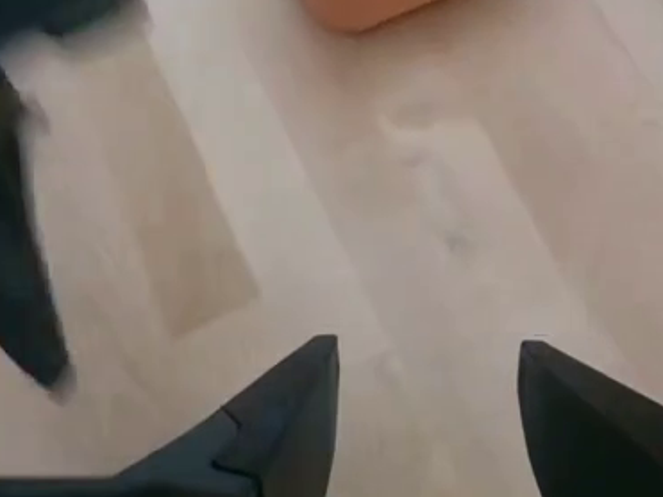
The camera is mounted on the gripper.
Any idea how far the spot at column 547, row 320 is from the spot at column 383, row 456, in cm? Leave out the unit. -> 10.1
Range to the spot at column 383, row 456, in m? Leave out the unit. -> 0.262
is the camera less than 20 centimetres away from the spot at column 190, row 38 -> No
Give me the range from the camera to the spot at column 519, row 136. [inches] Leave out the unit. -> 11.9
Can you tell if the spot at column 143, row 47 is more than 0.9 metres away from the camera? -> No
